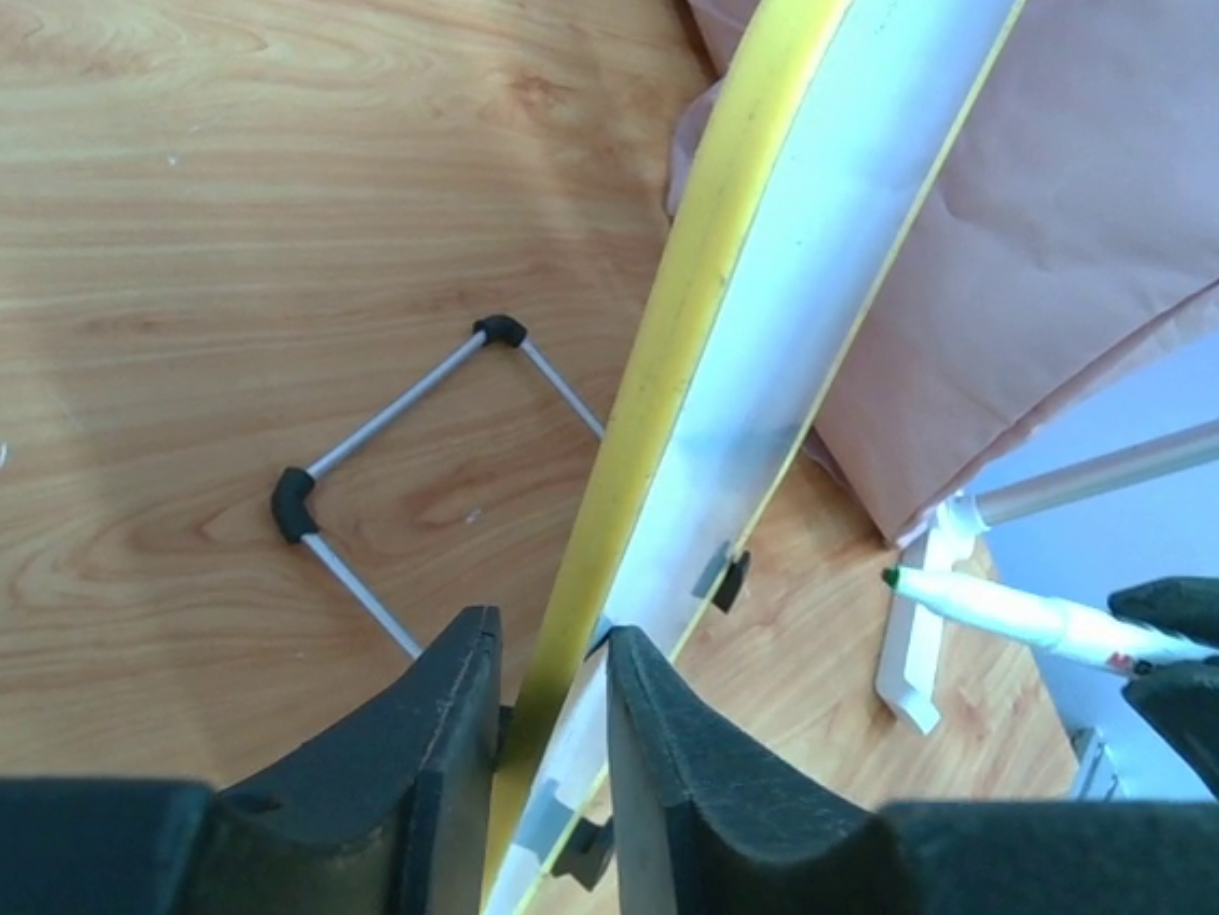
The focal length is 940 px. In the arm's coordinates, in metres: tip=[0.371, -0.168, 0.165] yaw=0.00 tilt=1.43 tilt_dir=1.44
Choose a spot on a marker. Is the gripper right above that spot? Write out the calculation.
Marker: at (1060, 626)
Where the gripper would land: (173, 787)
Error right in the picture ≈ 0.065 m
Error up in the picture ≈ 0.004 m
Picture right, in the arm's axes = (cos(yaw), sin(yaw)) = (cos(0.00), sin(0.00)) = (1.000, 0.000)
Picture up, in the arm's axes = (-sin(yaw), cos(yaw)) = (0.000, 1.000)
Move = error right × picture right + error up × picture up = 0.065 × (1.000, 0.000) + 0.004 × (0.000, 1.000) = (0.065, 0.004) m
Goal = tip + move = (0.371, -0.168) + (0.065, 0.004) = (0.436, -0.164) m
Length of the move = √(0.065² + 0.004²) = 0.065 m
Lined up (within 0.02 m)? 0.065 ≥ 0.02, so no
